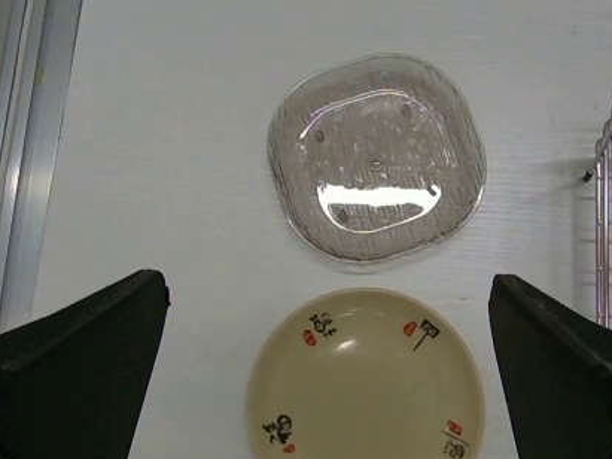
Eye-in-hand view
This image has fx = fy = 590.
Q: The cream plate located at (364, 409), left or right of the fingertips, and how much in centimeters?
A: 1.8 cm to the right
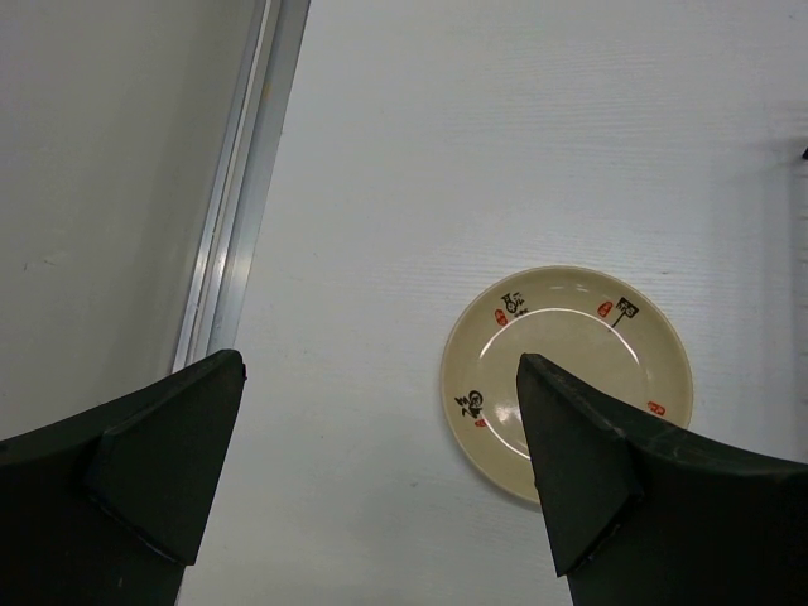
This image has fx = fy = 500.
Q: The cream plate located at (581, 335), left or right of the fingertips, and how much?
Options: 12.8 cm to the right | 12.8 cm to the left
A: 12.8 cm to the right
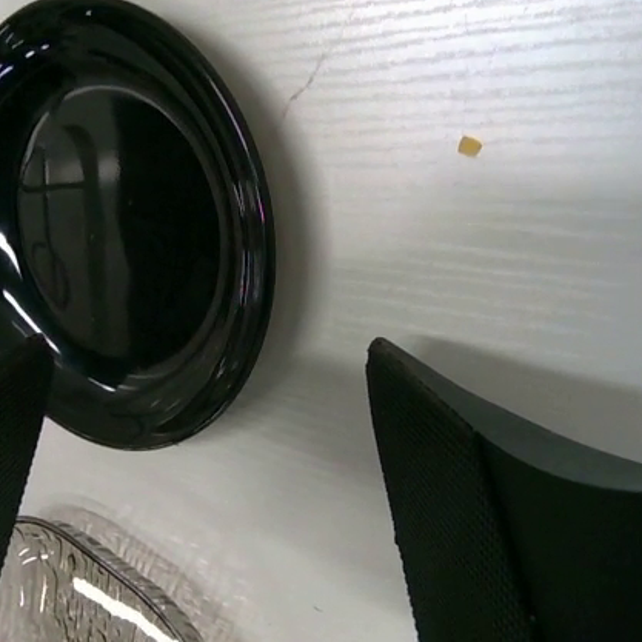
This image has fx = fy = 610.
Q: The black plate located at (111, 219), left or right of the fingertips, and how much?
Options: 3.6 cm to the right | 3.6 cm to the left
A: 3.6 cm to the left
